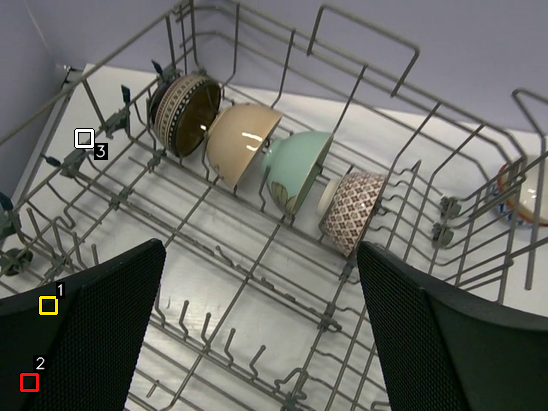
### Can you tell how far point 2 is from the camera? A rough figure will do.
Around 70 millimetres.

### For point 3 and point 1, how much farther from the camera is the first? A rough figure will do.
Around 430 millimetres.

